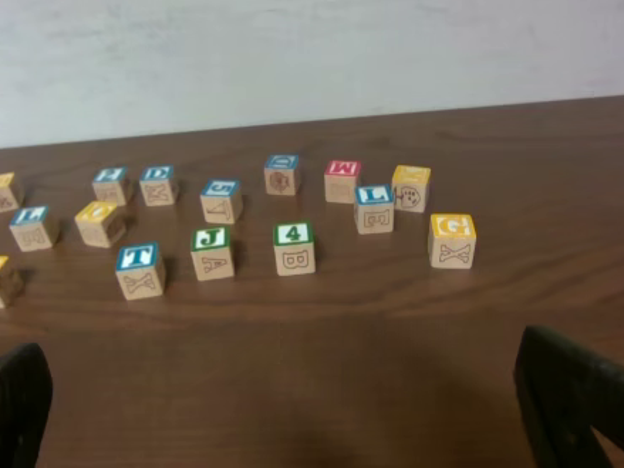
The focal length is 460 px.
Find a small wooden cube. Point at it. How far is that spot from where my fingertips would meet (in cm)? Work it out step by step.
Where the fingertips would meet: at (270, 379), depth ≈ 9.5 cm
Small wooden cube: at (454, 235), depth ≈ 33.8 cm
Forward = object depth − fingertip depth = 33.8 − 9.5 = 24.3 cm
Right of the fingertips ≈ 13.4 cm
Down from the fingertips ≈ -1.6 cm
Straight-line distance = √(forward² + right² + down²) = √(24.3² + 13.4² + (-1.6)²) = 27.8 cm
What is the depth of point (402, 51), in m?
0.563
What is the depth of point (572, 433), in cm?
8.1
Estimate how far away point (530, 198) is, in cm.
41.6
